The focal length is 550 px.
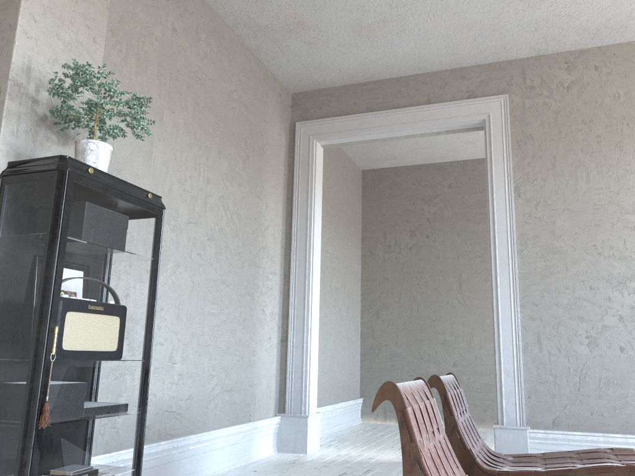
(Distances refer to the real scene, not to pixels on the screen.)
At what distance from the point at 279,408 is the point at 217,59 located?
9.51ft

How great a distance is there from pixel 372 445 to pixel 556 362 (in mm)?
1899

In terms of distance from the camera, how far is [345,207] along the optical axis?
676 centimetres

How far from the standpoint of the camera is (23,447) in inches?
67.2

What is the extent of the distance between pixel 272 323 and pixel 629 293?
2.81 metres

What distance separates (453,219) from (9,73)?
5527 millimetres

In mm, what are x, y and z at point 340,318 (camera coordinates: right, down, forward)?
(-13, 938, 6365)

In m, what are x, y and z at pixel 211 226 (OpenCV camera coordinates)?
(-0.92, -0.08, 3.89)

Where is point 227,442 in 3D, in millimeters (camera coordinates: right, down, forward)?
(-807, 1447, 3889)

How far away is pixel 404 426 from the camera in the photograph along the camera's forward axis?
171 centimetres

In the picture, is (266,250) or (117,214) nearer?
(117,214)

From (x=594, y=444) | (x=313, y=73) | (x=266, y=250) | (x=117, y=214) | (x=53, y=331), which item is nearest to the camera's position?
(x=53, y=331)

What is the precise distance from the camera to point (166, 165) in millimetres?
3442

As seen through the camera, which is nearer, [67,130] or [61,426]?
[61,426]

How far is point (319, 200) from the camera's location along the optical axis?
5144 millimetres

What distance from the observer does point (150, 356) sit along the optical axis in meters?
2.26

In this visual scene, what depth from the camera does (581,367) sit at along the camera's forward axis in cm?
404

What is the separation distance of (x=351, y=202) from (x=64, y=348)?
17.6ft

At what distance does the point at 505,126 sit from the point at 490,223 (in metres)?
0.83

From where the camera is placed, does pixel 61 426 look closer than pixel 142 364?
Yes

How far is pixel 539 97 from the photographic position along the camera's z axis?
14.9 ft

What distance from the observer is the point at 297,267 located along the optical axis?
4.93 metres

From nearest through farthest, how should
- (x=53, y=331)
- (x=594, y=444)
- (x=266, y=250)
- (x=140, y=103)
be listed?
(x=53, y=331), (x=140, y=103), (x=594, y=444), (x=266, y=250)
